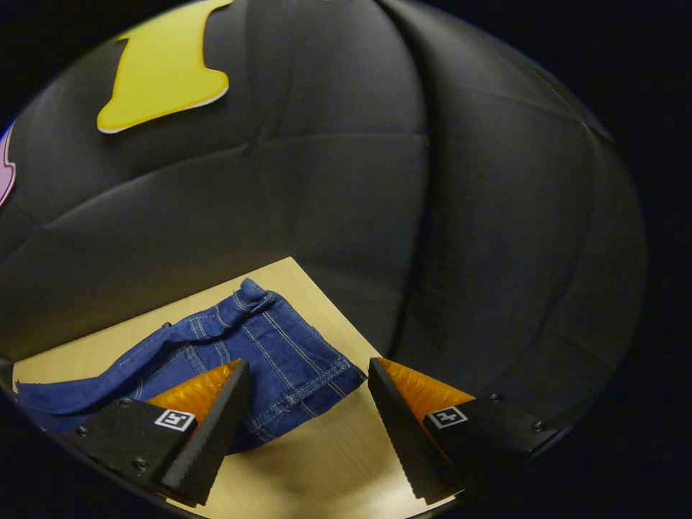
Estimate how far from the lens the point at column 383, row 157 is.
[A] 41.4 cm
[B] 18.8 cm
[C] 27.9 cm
A
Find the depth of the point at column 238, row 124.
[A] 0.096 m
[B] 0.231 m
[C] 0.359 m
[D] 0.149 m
B
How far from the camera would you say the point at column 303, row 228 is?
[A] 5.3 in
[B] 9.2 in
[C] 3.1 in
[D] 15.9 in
D
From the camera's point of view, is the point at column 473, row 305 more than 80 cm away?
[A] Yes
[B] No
B
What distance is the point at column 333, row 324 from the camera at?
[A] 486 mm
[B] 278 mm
B
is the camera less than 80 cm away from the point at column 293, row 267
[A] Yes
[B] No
A
